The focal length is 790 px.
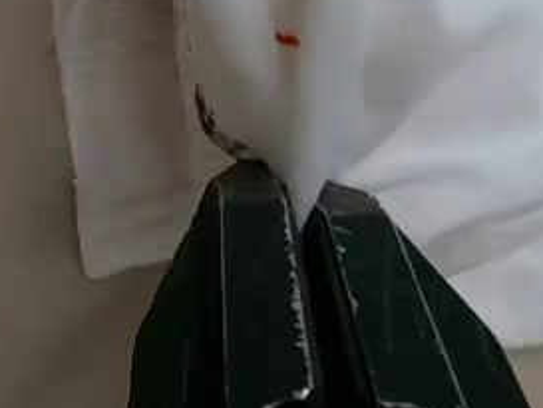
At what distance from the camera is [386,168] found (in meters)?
0.098

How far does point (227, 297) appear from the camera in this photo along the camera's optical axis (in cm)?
6.7

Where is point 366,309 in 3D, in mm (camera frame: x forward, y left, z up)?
(67, -8, -9)

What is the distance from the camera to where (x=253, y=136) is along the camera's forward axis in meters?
0.084

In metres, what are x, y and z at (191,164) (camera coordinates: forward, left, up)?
(0.120, 0.012, 0.006)

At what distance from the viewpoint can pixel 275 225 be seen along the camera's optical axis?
74mm

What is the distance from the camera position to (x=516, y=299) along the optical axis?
0.589 feet

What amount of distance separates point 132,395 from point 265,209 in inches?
0.86

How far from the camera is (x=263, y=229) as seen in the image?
0.241ft

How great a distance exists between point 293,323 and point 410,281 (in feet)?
0.039

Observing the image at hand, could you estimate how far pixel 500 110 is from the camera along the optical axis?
11.3 cm

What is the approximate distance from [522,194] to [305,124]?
50 mm

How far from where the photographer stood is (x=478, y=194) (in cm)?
11.1

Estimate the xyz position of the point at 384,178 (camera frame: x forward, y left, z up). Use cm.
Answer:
(9.8, -1.4, 0.3)

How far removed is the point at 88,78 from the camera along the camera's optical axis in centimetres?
12.1

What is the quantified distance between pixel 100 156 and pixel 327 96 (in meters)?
0.053

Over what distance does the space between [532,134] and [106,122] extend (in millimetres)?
63
